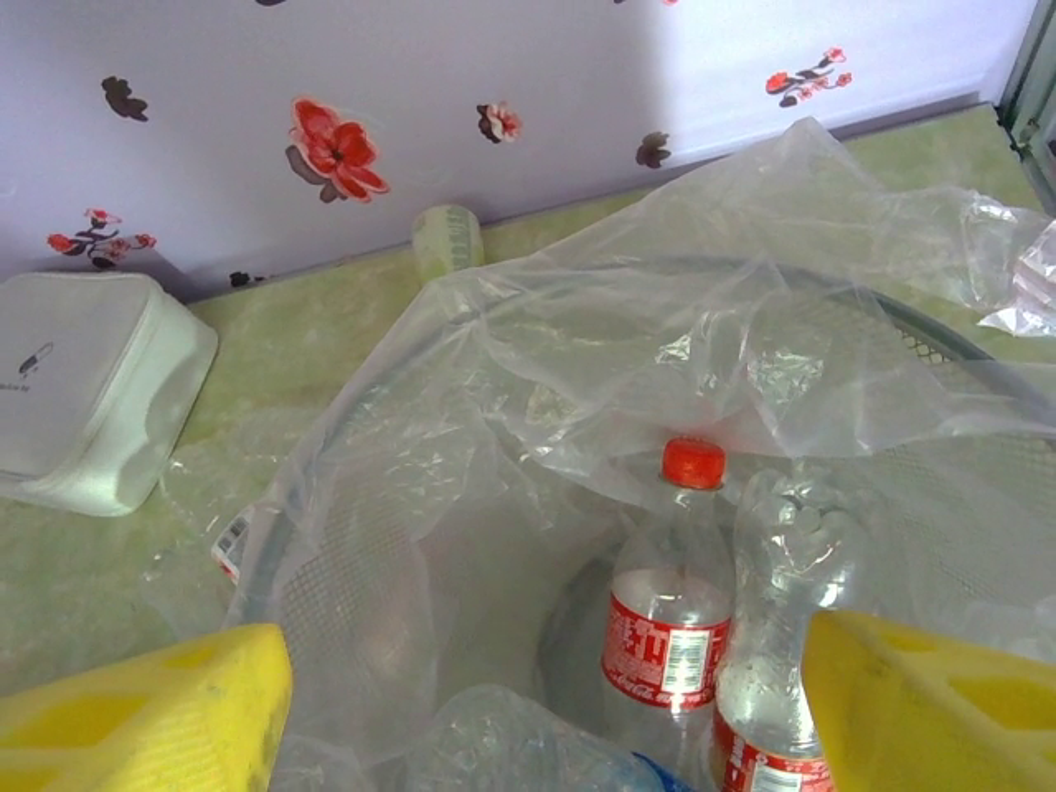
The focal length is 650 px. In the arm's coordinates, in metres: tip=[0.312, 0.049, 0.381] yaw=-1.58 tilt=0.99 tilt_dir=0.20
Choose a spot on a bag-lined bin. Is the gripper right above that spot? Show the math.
Bag-lined bin: pixel (926, 314)
Where the gripper would land: (709, 725)
Offset right in the picture ~ 0.097 m
Offset up in the picture ~ 0.104 m
Picture right, in the arm's axes = (cos(yaw), sin(yaw)) = (cos(-1.58), sin(-1.58)) = (-0.009, -1.000)
Picture up, in the arm's axes = (-sin(yaw), cos(yaw)) = (1.000, -0.009)
Move = offset right * picture right + offset up * picture up = 0.097 * (-0.009, -1.000) + 0.104 * (1.000, -0.009) = (0.103, -0.098) m
New position = tip + move = (0.312, 0.049) + (0.103, -0.098) = (0.415, -0.049) m
Distance to move = sqrt(0.103**2 + (-0.098)**2) = 0.142 m
Lined up (within 0.02 m)? 0.142 >= 0.02, so no
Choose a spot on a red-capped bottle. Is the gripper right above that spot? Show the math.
Red-capped bottle: pixel (669, 609)
Where the gripper would land: (709, 725)
Offset right in the picture ~ -0.009 m
Offset up in the picture ~ 0.050 m
Picture right, in the arm's axes = (cos(yaw), sin(yaw)) = (cos(-1.58), sin(-1.58)) = (-0.009, -1.000)
Picture up, in the arm's axes = (-sin(yaw), cos(yaw)) = (1.000, -0.009)
Move = offset right * picture right + offset up * picture up = -0.009 * (-0.009, -1.000) + 0.050 * (1.000, -0.009) = (0.050, 0.009) m
New position = tip + move = (0.312, 0.049) + (0.050, 0.009) = (0.362, 0.058) m
Distance to move = sqrt(0.050**2 + 0.009**2) = 0.051 m
Lined up (within 0.02 m)? 0.051 >= 0.02, so no
